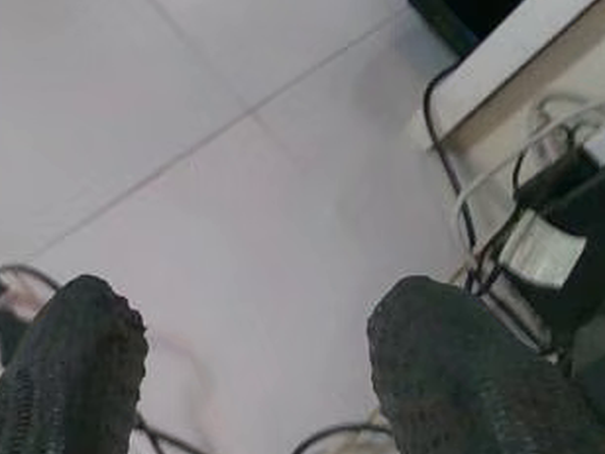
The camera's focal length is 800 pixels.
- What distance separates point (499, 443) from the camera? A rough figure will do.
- 0.07 m.
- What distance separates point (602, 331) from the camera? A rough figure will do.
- 0.42 m.
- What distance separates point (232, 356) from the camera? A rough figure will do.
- 0.65 m.
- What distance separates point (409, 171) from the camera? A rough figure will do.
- 0.83 m.
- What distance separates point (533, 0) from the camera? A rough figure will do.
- 0.68 m.
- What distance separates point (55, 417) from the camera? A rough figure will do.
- 0.07 m.
